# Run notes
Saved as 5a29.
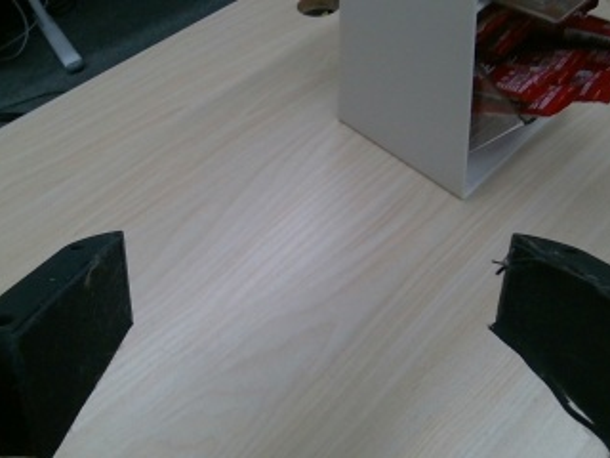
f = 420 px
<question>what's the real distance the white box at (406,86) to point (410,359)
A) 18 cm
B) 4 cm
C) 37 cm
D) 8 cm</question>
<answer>A) 18 cm</answer>
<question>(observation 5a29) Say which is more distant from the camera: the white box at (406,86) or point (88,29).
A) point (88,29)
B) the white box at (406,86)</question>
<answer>A) point (88,29)</answer>
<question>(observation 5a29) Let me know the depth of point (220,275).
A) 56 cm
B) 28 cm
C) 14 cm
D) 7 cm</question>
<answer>B) 28 cm</answer>
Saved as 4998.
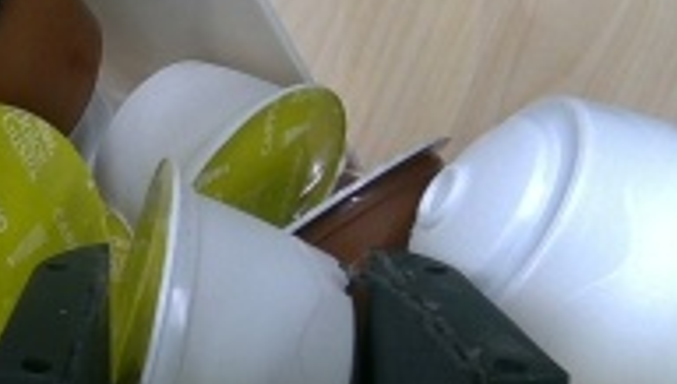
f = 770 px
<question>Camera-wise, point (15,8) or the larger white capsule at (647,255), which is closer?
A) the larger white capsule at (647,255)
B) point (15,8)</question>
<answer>A) the larger white capsule at (647,255)</answer>
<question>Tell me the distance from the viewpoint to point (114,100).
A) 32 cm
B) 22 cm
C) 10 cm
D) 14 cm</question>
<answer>D) 14 cm</answer>
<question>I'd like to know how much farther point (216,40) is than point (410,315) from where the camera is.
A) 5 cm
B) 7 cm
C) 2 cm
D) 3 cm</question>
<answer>B) 7 cm</answer>
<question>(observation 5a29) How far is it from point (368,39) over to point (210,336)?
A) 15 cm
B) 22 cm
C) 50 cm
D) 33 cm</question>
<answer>B) 22 cm</answer>
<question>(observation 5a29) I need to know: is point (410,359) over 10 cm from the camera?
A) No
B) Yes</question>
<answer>B) Yes</answer>
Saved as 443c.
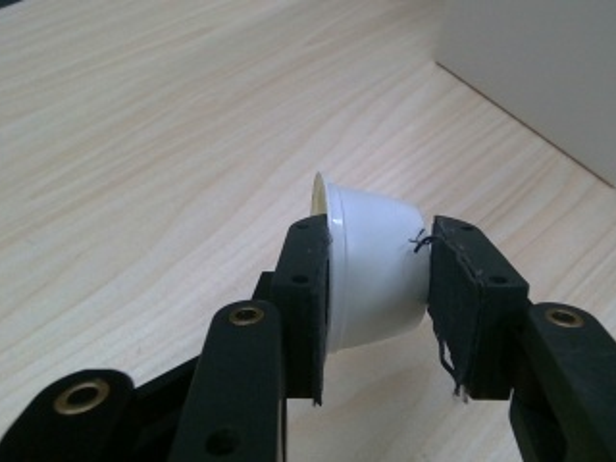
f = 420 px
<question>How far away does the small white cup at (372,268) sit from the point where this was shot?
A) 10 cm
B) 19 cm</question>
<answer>A) 10 cm</answer>
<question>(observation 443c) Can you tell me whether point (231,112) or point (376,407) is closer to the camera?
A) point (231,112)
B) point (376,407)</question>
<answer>B) point (376,407)</answer>
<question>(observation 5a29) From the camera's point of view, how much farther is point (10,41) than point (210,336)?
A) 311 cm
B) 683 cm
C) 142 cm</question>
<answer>C) 142 cm</answer>
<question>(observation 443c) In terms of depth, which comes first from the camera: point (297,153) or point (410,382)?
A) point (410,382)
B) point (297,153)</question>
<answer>A) point (410,382)</answer>
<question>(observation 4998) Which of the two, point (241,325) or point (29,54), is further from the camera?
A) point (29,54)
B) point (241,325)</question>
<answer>A) point (29,54)</answer>
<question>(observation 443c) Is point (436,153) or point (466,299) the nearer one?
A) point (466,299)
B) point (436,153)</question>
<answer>A) point (466,299)</answer>
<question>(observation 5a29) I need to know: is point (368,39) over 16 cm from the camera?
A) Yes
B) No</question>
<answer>A) Yes</answer>
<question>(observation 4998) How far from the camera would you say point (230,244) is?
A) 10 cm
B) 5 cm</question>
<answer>A) 10 cm</answer>
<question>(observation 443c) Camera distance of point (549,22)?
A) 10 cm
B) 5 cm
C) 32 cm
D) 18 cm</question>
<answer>D) 18 cm</answer>
